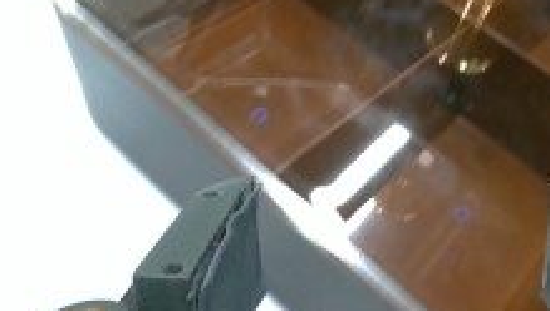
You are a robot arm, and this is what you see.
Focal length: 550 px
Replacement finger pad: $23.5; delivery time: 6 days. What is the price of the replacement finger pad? $23.5
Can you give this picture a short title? Gripper Beside a Glossy-Topped Case
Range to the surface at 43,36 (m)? 0.271 metres
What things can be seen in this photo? A grey-sided case with a glossy see-through top, a dark gripper finger, and bright reflections.
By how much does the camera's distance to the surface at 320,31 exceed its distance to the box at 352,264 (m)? 0.141 metres
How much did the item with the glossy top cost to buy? The photo can't show that.
